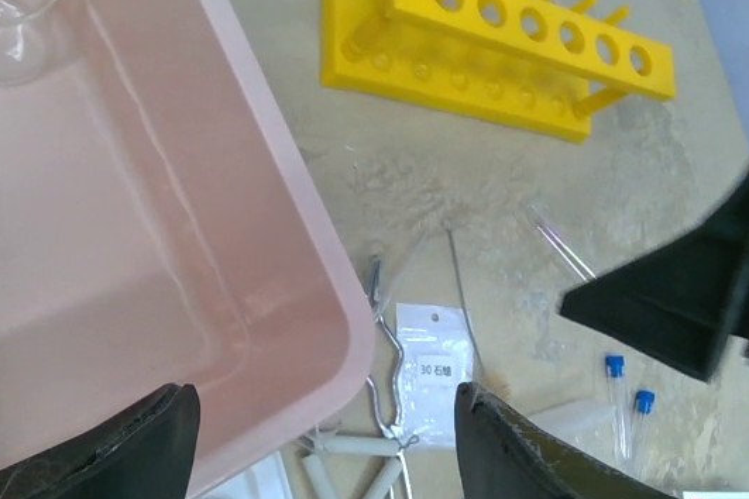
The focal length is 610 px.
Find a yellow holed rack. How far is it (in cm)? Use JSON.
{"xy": [564, 64], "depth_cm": 37.5}
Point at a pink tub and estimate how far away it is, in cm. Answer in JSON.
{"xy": [45, 245], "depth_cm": 31.1}
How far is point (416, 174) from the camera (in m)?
0.425
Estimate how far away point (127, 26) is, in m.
0.275
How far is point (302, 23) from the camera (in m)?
0.400
